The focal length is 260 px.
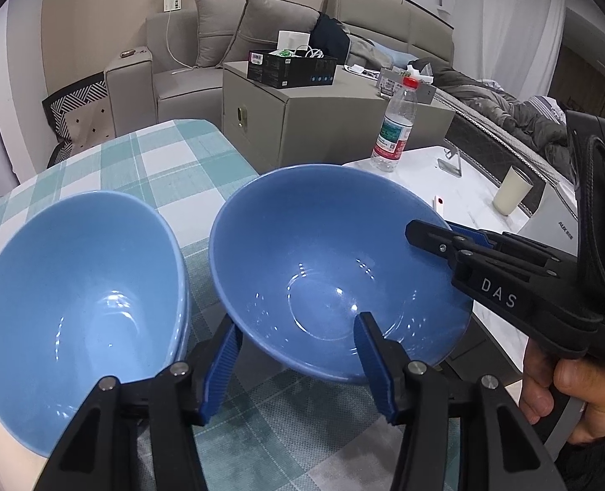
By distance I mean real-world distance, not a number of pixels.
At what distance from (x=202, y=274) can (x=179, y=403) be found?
0.569 feet

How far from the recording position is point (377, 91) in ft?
1.983

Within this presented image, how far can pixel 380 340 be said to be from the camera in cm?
9.2

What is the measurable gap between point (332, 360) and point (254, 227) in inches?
4.17

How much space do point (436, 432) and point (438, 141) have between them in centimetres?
102.5

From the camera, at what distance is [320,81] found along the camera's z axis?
523 mm

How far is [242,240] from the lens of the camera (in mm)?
169

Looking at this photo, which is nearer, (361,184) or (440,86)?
(361,184)

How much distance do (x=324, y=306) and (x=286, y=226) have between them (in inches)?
2.76

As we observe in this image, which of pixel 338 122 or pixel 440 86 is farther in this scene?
pixel 440 86

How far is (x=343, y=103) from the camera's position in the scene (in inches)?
19.90

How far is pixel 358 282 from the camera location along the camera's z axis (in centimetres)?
21.0

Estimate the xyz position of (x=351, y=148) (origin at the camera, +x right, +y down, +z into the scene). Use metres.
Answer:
(0.127, -0.251, 0.626)

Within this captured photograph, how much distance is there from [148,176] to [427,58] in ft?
5.806

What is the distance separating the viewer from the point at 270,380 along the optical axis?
0.565ft

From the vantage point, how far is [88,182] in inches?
11.01

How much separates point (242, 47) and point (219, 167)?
1068 millimetres

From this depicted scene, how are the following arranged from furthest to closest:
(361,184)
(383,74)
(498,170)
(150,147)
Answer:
(498,170) > (383,74) > (150,147) > (361,184)

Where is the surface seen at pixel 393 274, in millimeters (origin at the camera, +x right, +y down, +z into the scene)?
(73, 23, 198)

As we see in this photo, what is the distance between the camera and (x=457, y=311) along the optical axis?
0.133m

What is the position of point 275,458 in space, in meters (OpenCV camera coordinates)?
(-0.018, 0.148, 0.133)

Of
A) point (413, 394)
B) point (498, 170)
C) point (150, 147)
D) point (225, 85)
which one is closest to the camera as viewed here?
point (413, 394)

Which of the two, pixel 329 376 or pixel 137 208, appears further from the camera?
pixel 137 208
